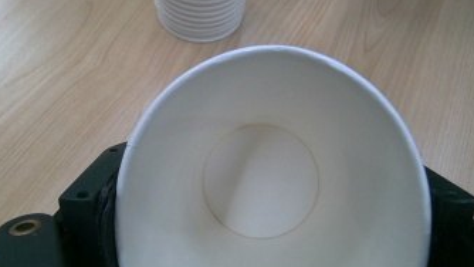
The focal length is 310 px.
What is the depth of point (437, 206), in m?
0.071
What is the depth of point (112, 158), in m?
0.087
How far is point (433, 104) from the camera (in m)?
0.238
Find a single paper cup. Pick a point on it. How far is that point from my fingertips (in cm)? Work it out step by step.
Where the fingertips would meet: pixel (243, 176), depth ≈ 11.4 cm
Single paper cup: pixel (271, 199), depth ≈ 11.4 cm
Forward = object depth - fingertip depth = 11.4 - 11.4 = 0.0 cm
Right of the fingertips ≈ 1.1 cm
Down from the fingertips ≈ 0.8 cm
Total distance = √(forward² + right² + down²) = √(0.0² + 1.1² + 0.8²) = 1.4 cm
